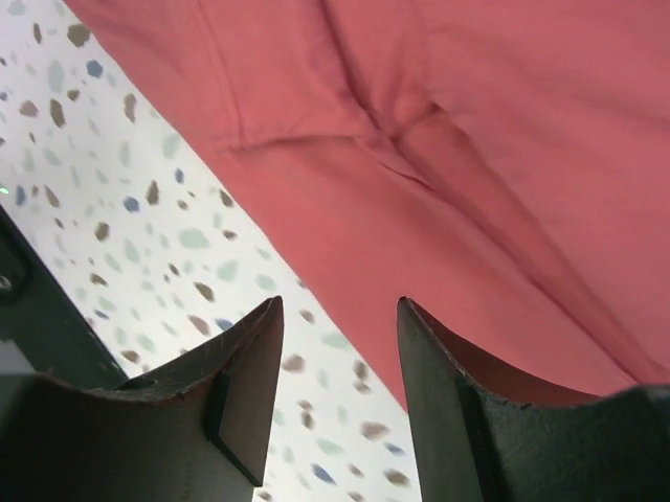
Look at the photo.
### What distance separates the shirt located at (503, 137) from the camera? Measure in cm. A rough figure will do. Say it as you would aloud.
Twenty-one centimetres

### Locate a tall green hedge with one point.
Can't see any tall green hedge

